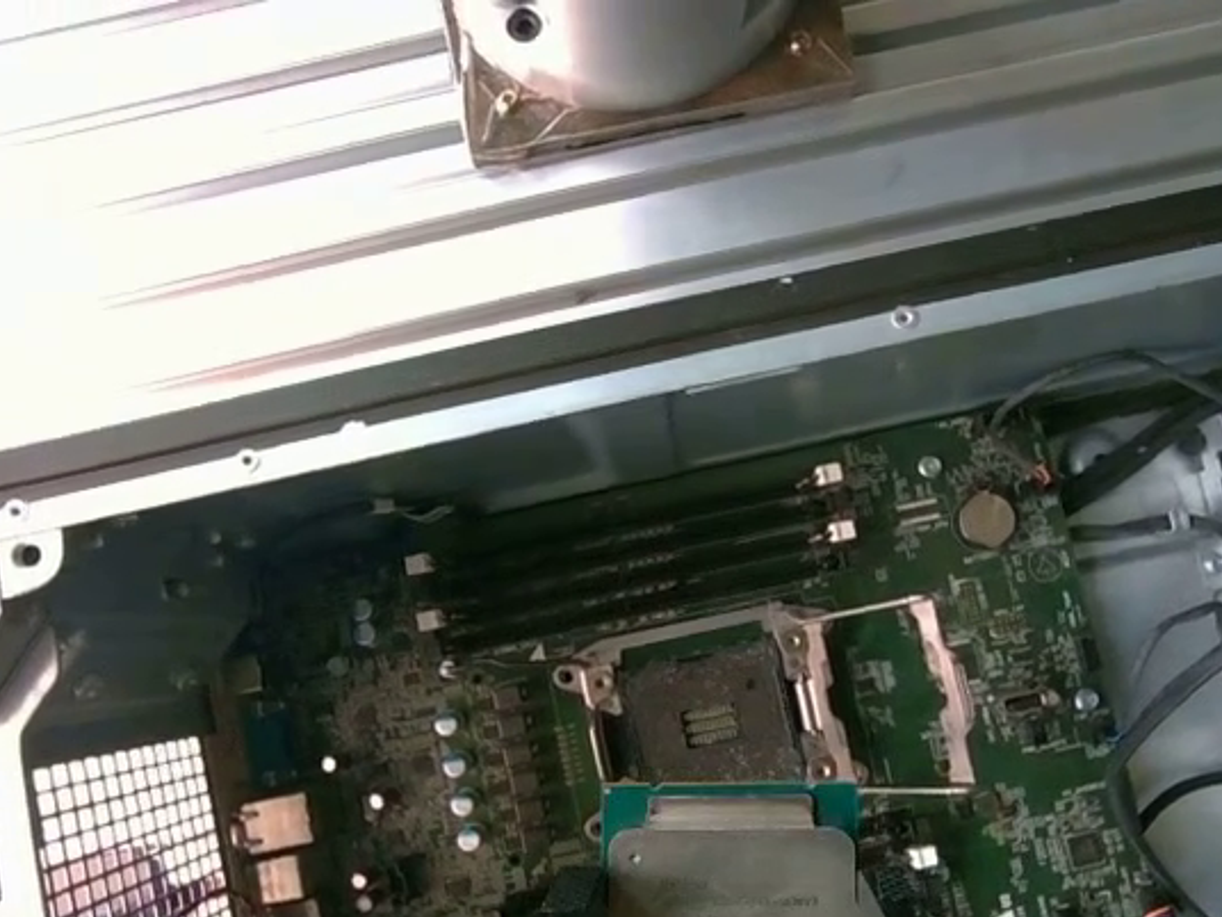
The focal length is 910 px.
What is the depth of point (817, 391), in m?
0.261
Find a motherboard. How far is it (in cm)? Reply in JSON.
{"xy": [730, 678], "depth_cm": 32.5}
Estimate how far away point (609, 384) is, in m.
0.185
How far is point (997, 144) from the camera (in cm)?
36.2
